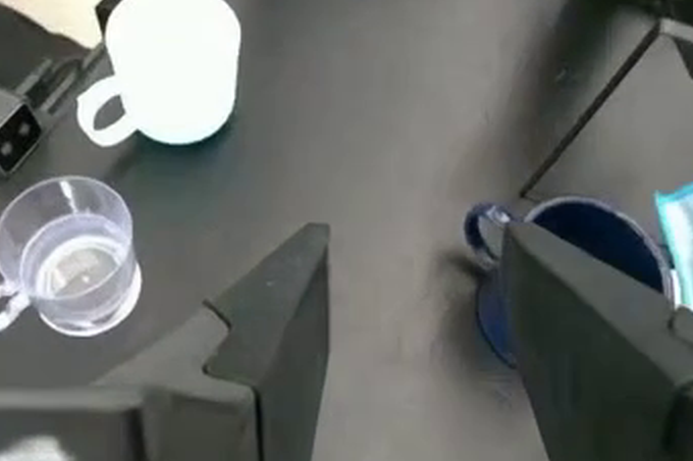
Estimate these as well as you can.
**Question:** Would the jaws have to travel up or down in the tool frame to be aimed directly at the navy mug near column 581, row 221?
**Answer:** Down.

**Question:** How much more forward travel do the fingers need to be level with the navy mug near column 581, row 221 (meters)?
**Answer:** 0.291 m.

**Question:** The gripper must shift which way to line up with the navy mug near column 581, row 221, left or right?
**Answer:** Right.

